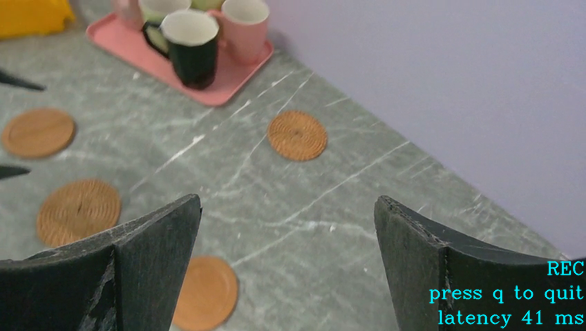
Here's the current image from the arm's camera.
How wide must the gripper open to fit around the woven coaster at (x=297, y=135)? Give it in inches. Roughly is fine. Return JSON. {"answer_in": 4}
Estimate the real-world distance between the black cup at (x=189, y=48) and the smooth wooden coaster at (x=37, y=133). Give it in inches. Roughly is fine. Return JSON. {"answer_in": 10}
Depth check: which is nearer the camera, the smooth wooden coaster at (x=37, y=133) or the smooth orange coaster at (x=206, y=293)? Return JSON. {"answer": "smooth orange coaster"}
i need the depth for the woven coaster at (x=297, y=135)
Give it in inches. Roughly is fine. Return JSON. {"answer_in": 21}
